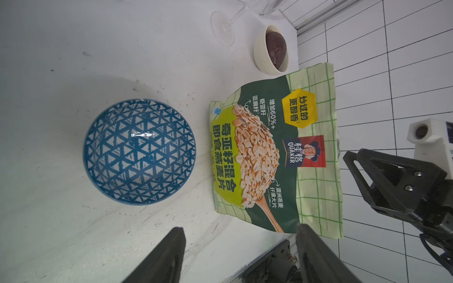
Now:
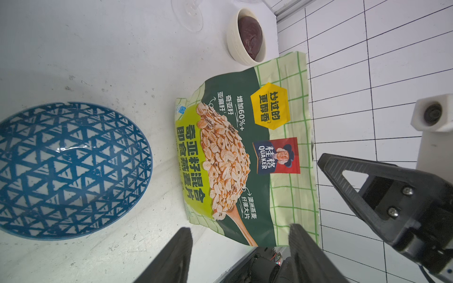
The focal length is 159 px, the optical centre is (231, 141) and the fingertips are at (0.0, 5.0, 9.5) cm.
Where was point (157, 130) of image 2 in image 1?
[195, 128]
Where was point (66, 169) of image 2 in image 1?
[130, 153]
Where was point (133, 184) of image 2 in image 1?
[179, 170]
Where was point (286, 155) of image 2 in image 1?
[313, 151]
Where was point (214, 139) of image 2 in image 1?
[247, 136]
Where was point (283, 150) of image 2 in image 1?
[310, 146]
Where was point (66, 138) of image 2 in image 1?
[133, 128]
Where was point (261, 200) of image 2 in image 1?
[288, 190]
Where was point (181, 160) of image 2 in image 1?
[215, 154]
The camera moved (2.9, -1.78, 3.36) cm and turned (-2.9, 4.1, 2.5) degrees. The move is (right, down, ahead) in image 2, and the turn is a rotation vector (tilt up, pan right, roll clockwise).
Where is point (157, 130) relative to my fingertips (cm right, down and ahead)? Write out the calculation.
Same point in image 1: (195, 128)
Lens distortion: small
Without the rotation = (195, 128) rotated by (2.9, -4.1, -2.5) degrees = (182, 121)
Disparity in x = 182 − 157 = 25 px
Pixels from centre = 182 − 231 = -49 px
Depth = (focal length × move right − pixels from centre × move ahead) ÷ disparity = (159 × 2.9 − (-49) × 3.36) ÷ 25 = (461.1 − (-164.64)) ÷ 25 = 625.74 ÷ 25 = 25.0 cm
Right of the camera = (x − centre x) × depth ÷ focal length = (157 − 231) × 25.0 ÷ 159 = -11.6 cm
Down from the camera = (y − centre y) × depth ÷ focal length = (130 − 141) × 25.0 ÷ 159 = -1.7 cm
From the fingertips = (right, down, depth) − fingertips = (-11.6, -1.7, 25.0) − (0.0, 5.0, 9.5) = (-11.6, -6.7, 15.5) cm
Would closing now pinch that exact spot? no
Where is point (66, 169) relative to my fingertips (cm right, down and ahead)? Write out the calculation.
Same point in image 1: (130, 153)
Lens distortion: small
Without the rotation = (130, 153) rotated by (2.9, -4.1, -2.5) degrees = (114, 150)
Disparity in x = 114 − 66 = 48 px
Pixels from centre = 114 − 231 = -117 px
Depth = (focal length × move right − pixels from centre × move ahead) ÷ disparity = (159 × 2.9 − (-117) × 3.36) ÷ 48 = (461.1 − (-393.12)) ÷ 48 = 854.22 ÷ 48 = 17.8 cm
Right of the camera ≈ -18.6 cm
Down from the camera ≈ 3.0 cm
From the fingertips = (right, down, depth) − fingertips = (-18.6, 3.0, 17.8) − (0.0, 5.0, 9.5) = (-18.6, -2.0, 8.3) cm
Would closing now pinch that exact spot? no
